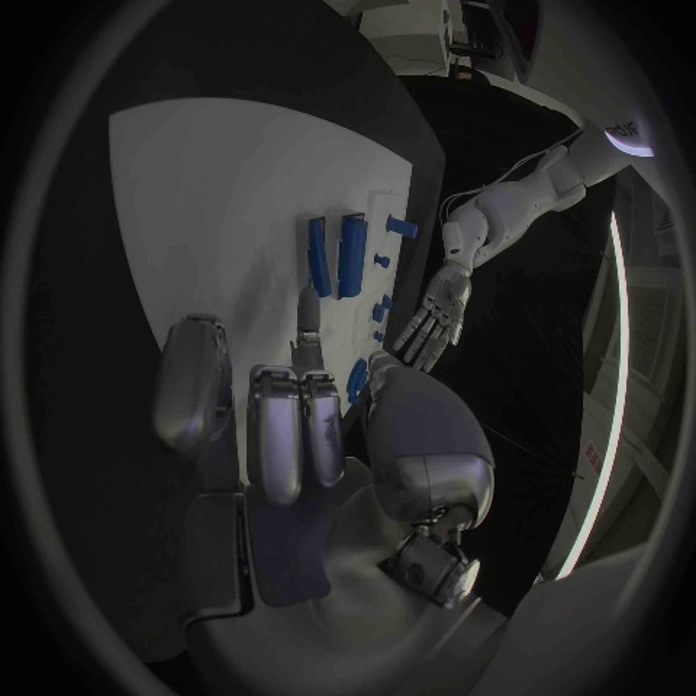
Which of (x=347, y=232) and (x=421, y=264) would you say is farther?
(x=421, y=264)

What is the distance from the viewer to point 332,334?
24.5cm

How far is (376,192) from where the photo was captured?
216mm

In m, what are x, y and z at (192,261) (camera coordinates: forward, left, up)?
(0.084, 0.083, 0.038)

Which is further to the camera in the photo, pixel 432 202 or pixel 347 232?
pixel 432 202

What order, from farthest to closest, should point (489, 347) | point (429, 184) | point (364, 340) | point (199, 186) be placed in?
point (489, 347), point (429, 184), point (364, 340), point (199, 186)

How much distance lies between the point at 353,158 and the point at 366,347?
264 mm

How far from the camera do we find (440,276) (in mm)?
361

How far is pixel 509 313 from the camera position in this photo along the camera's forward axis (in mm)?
710

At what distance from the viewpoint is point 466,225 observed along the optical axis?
332 millimetres

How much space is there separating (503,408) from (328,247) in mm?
1081

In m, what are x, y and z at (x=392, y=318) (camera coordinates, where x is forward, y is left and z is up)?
(0.475, -0.121, 0.059)

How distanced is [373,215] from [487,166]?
1.280 m

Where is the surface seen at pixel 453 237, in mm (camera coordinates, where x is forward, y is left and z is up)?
(342, -226, 184)

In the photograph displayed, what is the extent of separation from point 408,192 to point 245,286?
32.5 centimetres

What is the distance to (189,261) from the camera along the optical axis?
0.082 metres

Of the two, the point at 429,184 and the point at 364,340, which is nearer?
the point at 364,340

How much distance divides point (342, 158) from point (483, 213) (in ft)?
1.196

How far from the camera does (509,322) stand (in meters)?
0.716

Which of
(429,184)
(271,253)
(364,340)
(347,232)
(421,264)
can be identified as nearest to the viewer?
(271,253)

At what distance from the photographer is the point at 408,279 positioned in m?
0.500

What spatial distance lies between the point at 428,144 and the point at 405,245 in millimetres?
212

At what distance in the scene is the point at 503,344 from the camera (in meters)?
0.745
